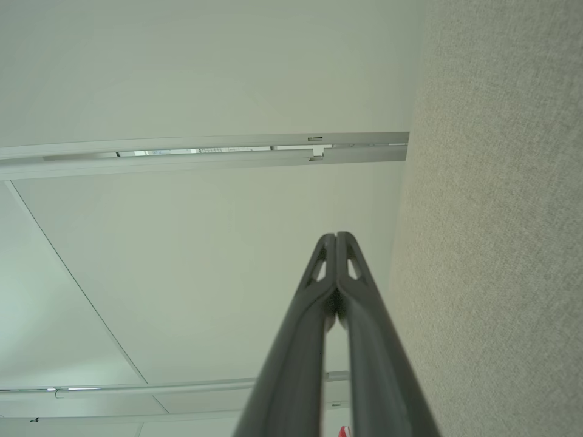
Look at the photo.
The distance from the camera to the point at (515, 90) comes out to 16.1cm.
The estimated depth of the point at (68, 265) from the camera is 88.7cm.
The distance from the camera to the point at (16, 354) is 114.2cm.
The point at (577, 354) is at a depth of 12.7cm.
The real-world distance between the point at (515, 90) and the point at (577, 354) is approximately 14.8cm.
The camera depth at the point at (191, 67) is 59.4cm.
